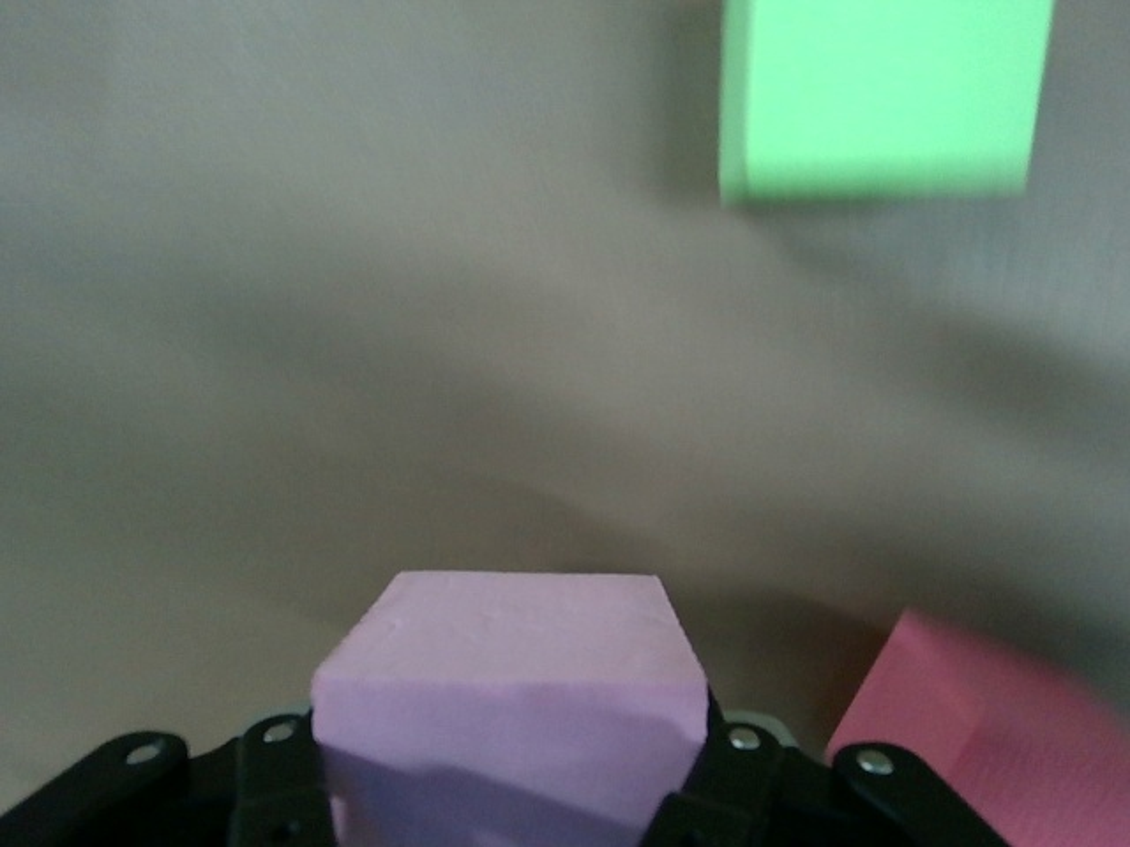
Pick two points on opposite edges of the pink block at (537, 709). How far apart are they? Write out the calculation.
Physical size ≈ 6.1 cm
Edge pixels: (315, 709), (705, 709)
Size in the image = 705 - 315 = 390 px
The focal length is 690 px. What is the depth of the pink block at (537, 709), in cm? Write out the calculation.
Distance = focal length × physical size / size in the image = 690 × 6.1 / 390 = 10.8 cm
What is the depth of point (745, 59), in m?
0.15
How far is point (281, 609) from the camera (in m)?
0.26
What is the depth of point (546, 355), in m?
0.22
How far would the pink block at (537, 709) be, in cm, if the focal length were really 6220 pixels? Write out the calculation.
Distance = focal length × physical size / size in the image = 6220 × 6.1 / 390 = 97.3 cm
